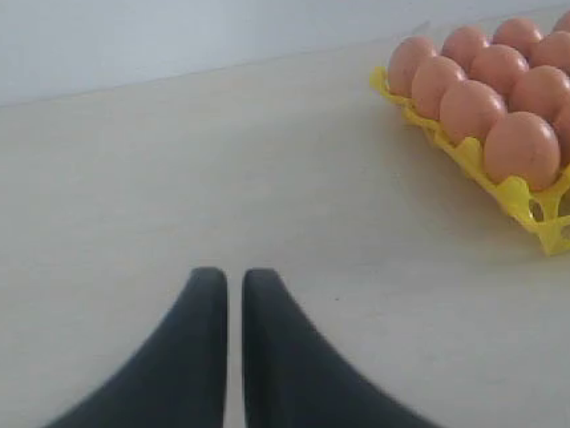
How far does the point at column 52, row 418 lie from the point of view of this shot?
26.1 cm.
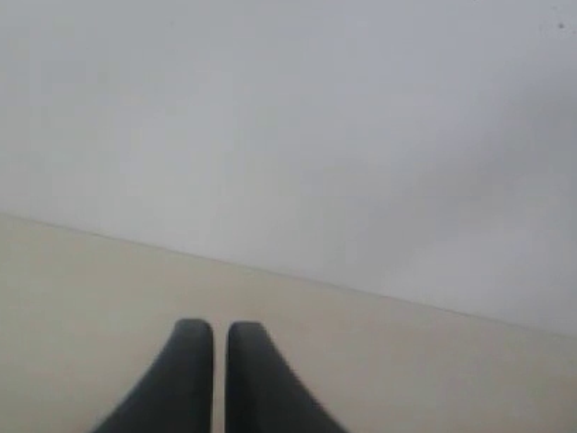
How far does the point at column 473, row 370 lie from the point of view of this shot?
59.7 cm.
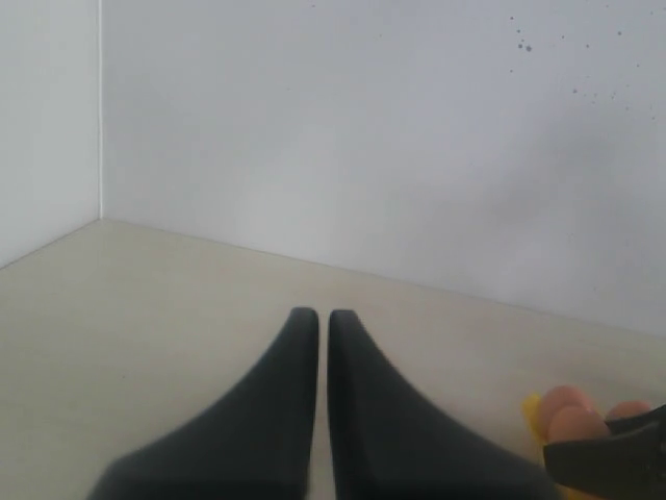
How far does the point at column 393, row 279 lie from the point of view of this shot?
70.6 cm.
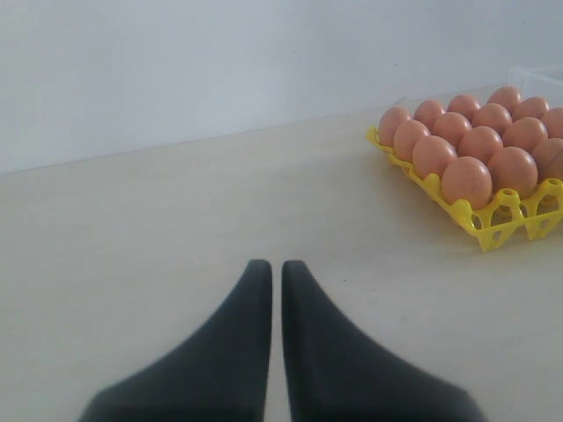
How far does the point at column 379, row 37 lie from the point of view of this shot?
67.8 cm.
